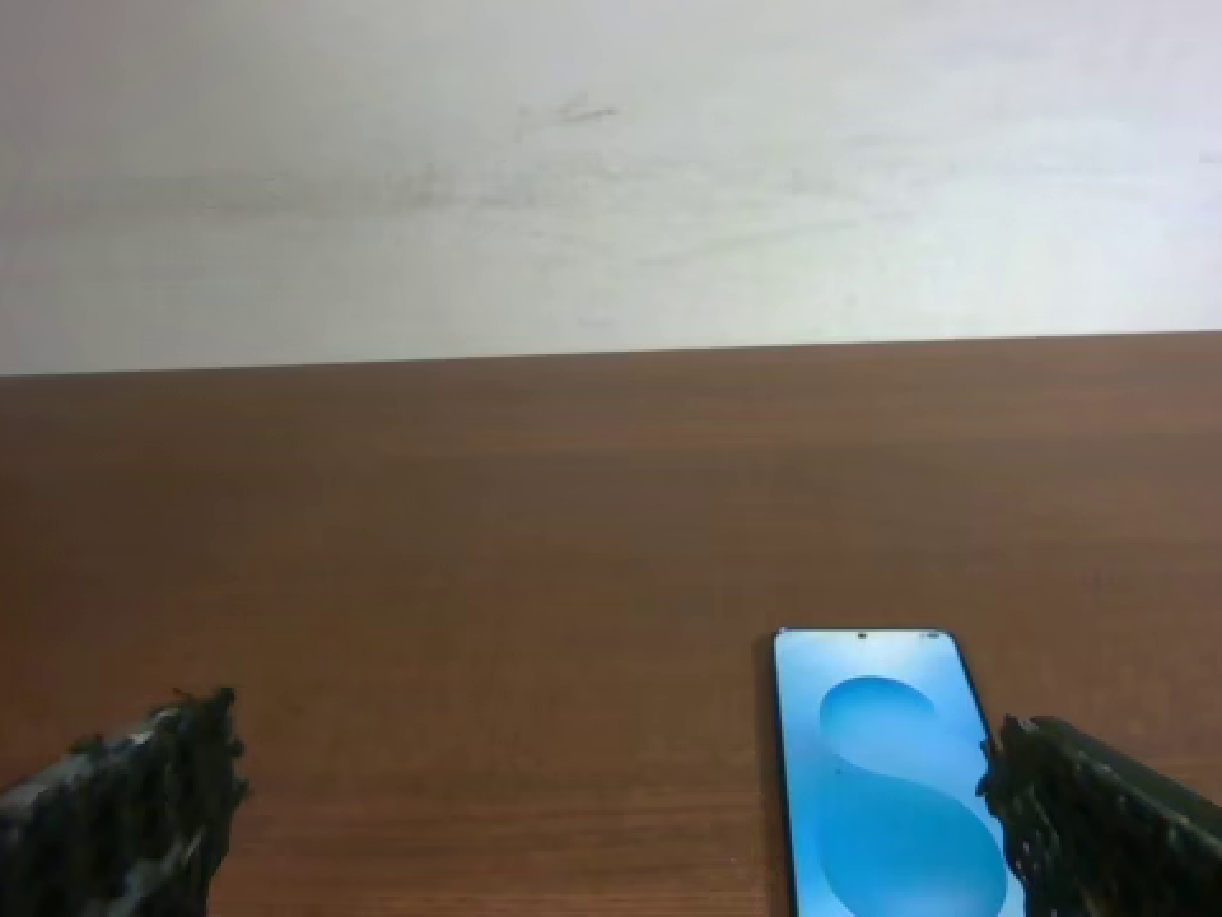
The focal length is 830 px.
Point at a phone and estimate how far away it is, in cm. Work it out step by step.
Pixel: (892, 826)
Opposite edges: (786, 781), (986, 766)
Span in pixels = √((986 - 786)² + (781 - 766)²) = 201 px
Real span ≈ 7.0 cm
Distance from the camera = focal length · real span / span in pixels = 830 · 7.0 / 201 = 28.9 cm
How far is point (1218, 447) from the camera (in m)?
0.467
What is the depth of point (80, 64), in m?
0.534
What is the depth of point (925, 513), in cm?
42.6
